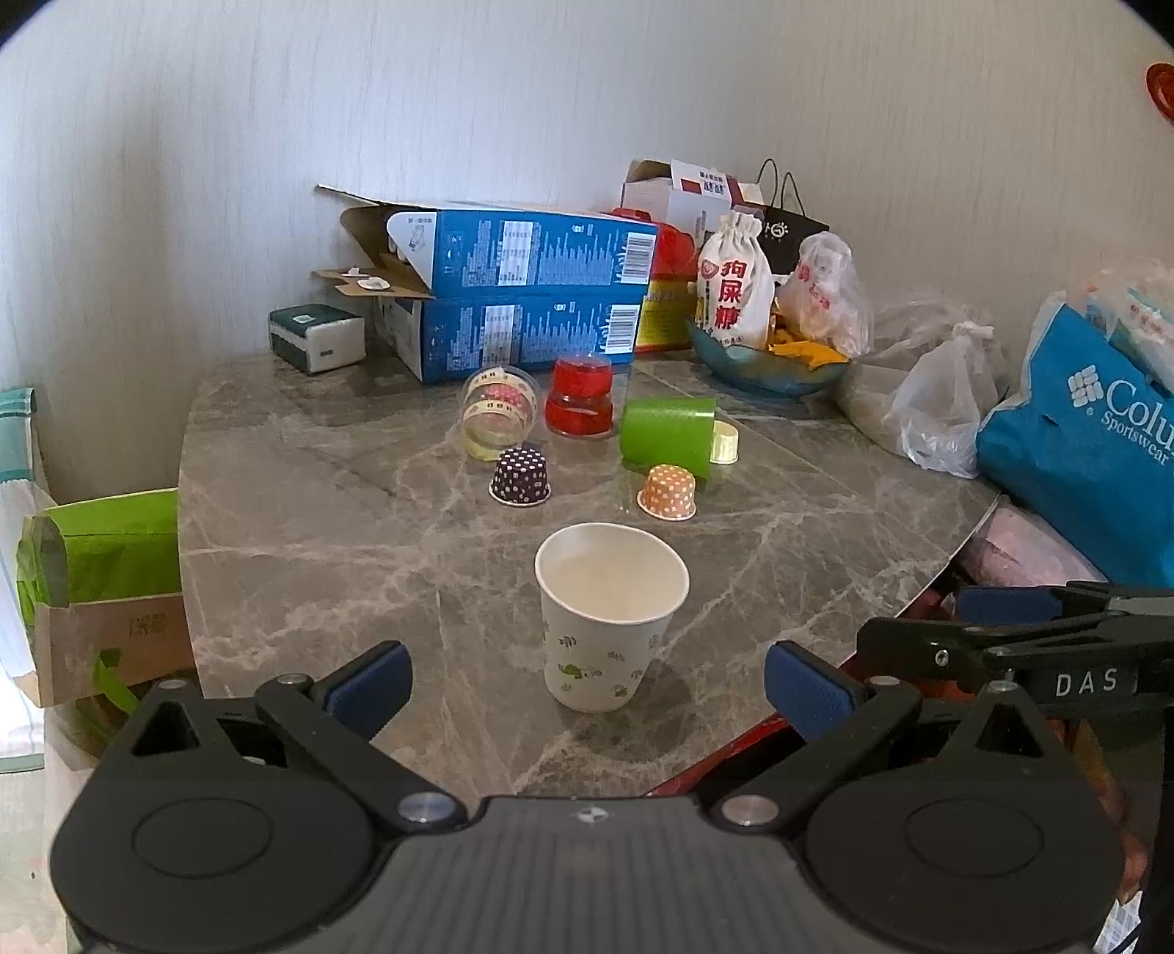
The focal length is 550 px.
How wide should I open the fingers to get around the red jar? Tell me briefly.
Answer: Width-wise, the red jar comes in at 6.3 centimeters.
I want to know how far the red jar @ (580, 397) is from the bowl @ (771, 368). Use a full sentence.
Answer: The bowl lies at a distance from the red jar of about 28.8 centimeters.
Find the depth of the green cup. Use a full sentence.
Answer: Along the camera's viewing axis, the green cup is 46.4 centimeters out.
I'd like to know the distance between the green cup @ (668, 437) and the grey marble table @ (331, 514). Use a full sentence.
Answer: The green cup and the grey marble table sit about 28.4 centimeters from each other.
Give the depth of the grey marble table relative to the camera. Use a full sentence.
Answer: Relative to the camera, the grey marble table sits at a depth of 38.7 centimeters.
